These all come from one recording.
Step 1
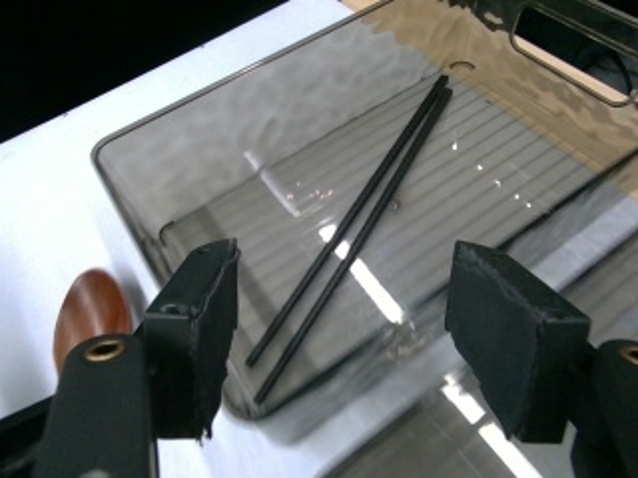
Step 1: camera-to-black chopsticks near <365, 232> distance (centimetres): 25.1
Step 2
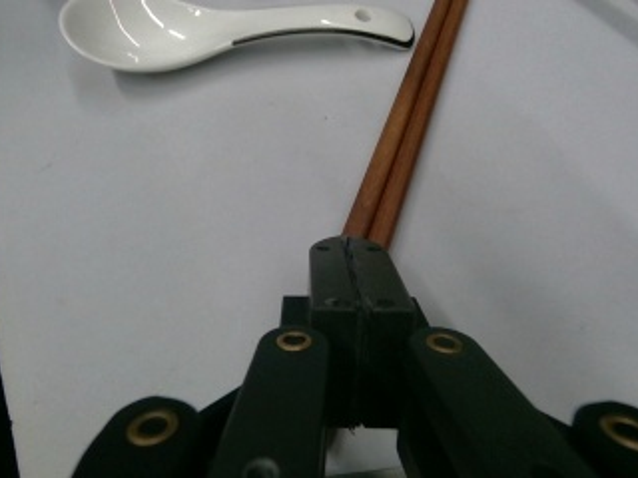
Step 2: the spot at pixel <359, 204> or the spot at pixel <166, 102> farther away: spot at pixel <166, 102>
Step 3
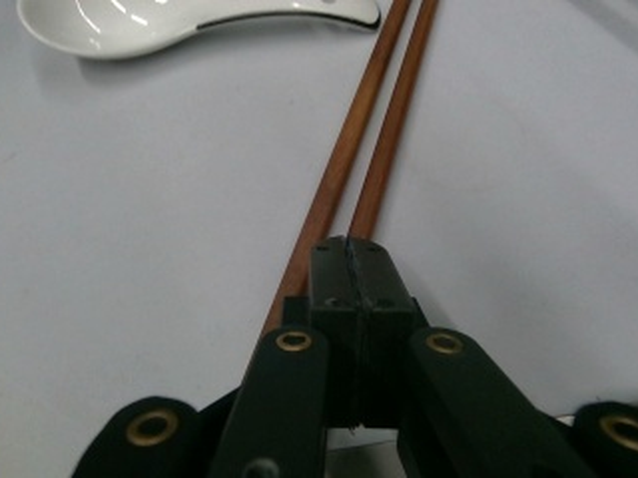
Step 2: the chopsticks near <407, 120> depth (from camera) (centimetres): 14.8
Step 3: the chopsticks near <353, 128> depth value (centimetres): 14.1
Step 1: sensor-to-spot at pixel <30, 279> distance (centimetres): 25.6
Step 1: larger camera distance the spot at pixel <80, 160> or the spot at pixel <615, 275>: spot at pixel <80, 160>
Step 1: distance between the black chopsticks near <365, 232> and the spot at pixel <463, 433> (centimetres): 11.3
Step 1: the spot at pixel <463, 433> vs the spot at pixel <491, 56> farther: spot at pixel <491, 56>
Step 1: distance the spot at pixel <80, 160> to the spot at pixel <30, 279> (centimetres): 9.7
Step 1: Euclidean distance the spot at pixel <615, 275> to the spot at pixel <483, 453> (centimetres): 11.6
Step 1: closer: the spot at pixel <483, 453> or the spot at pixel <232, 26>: spot at pixel <483, 453>
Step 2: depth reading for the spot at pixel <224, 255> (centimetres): 13.6
